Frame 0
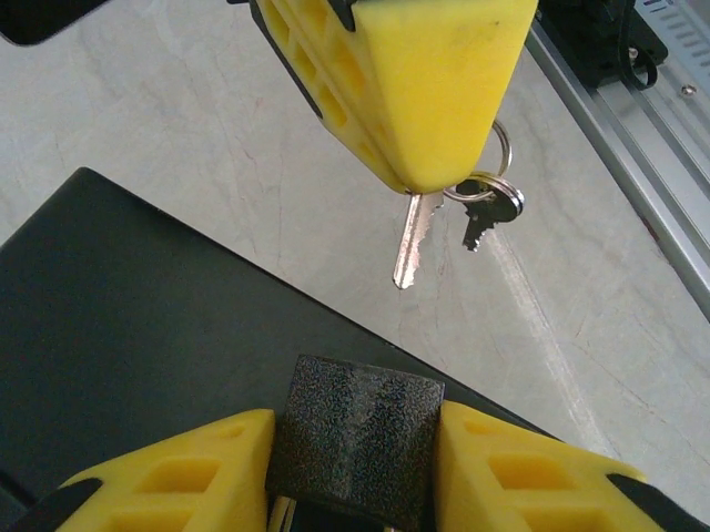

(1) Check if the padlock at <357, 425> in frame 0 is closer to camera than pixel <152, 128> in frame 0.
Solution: Yes
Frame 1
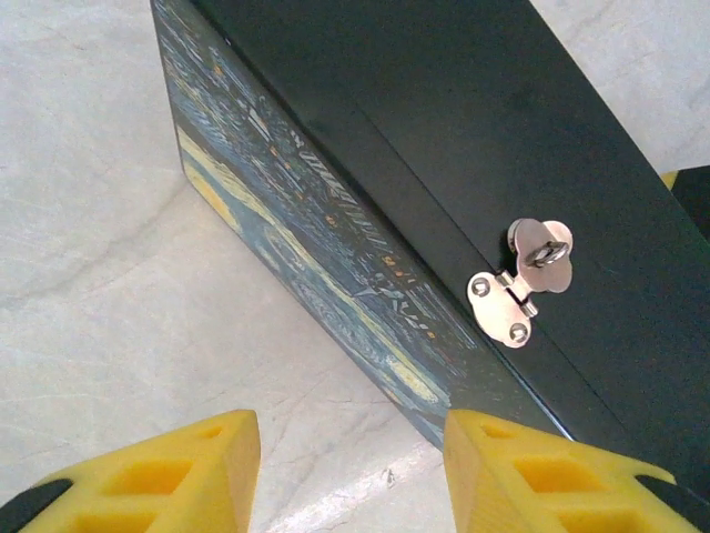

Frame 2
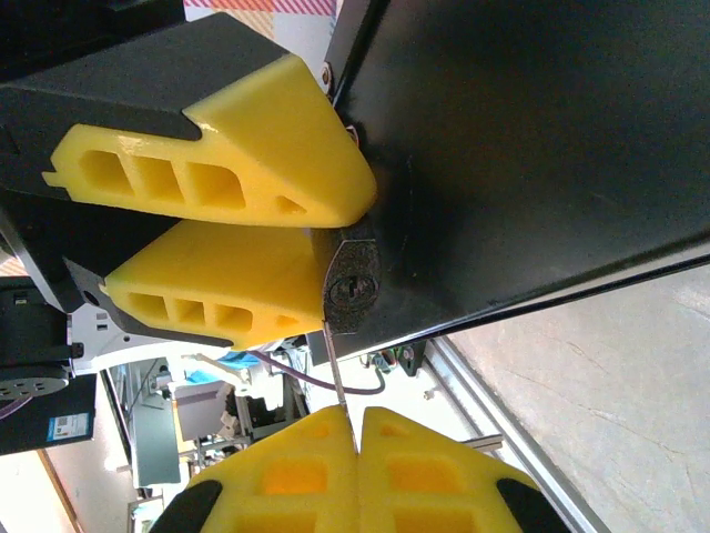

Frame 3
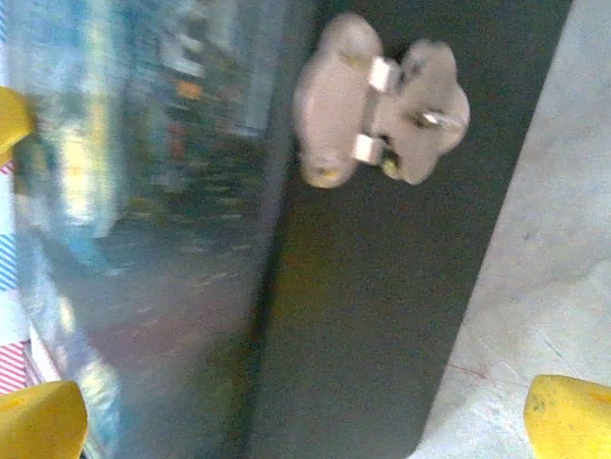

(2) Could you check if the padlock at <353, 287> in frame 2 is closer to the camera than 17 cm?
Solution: Yes
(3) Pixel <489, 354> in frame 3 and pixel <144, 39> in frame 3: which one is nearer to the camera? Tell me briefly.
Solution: Going with pixel <144, 39> in frame 3.
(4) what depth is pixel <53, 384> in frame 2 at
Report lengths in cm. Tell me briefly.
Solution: It's roughly 36.6 cm from the lens.
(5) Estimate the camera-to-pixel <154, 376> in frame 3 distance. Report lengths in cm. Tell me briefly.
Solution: Pixel <154, 376> in frame 3 sits about 10.2 cm away.
